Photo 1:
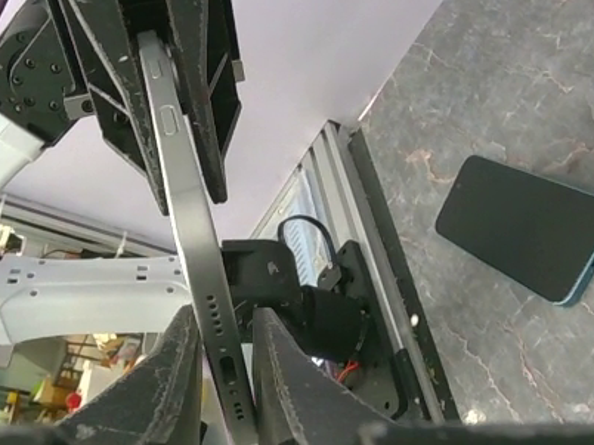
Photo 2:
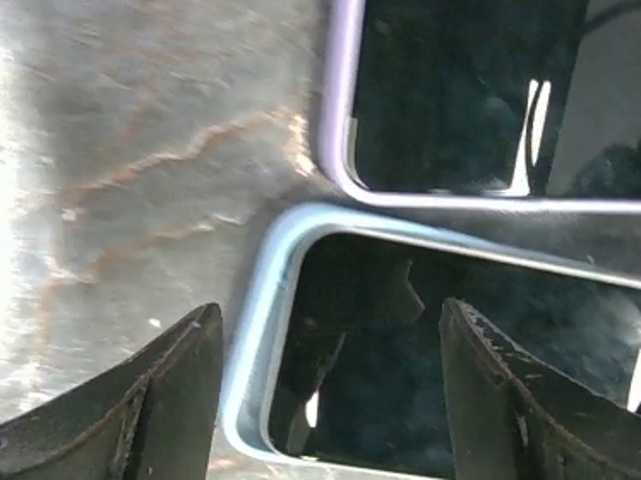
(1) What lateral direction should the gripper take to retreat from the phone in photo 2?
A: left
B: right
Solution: A
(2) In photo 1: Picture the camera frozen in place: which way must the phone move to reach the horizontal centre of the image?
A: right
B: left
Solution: B
